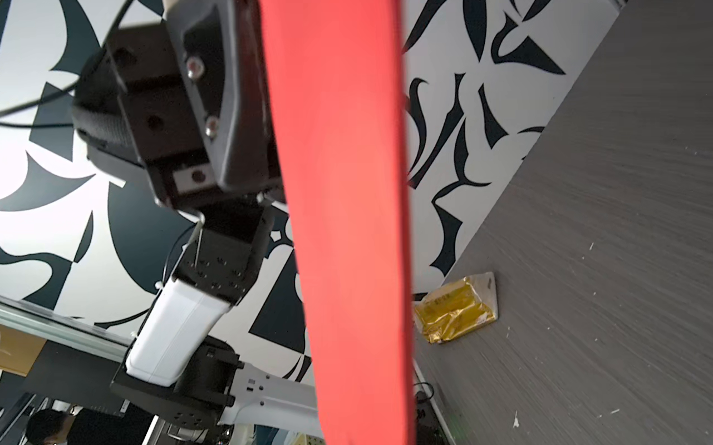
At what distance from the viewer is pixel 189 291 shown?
1.030ft

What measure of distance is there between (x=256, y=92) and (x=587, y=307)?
19.51 inches

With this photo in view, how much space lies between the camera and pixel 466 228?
806 millimetres

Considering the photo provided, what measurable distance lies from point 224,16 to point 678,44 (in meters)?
0.669

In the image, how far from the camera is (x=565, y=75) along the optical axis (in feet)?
2.415

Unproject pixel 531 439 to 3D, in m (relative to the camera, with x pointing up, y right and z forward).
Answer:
(-0.263, 0.226, 0.446)

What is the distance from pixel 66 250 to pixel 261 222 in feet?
1.930

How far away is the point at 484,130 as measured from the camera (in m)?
0.747

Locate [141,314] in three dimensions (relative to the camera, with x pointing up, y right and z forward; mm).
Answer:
(-169, -415, 727)

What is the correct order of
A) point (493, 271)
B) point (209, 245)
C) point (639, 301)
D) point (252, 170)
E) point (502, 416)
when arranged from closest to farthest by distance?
1. point (252, 170)
2. point (209, 245)
3. point (639, 301)
4. point (502, 416)
5. point (493, 271)

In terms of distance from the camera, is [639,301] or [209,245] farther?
[639,301]

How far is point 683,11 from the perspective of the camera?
1.815 ft

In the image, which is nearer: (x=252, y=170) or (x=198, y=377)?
(x=252, y=170)

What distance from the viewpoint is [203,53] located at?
0.505 ft

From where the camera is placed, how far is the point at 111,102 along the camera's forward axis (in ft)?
0.735

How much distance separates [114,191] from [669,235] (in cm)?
80.9

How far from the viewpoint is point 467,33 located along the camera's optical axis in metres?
0.688

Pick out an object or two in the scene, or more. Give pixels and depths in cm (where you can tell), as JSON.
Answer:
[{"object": "paper", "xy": [348, 222]}, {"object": "yellow packet", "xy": [457, 308], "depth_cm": 63.2}]
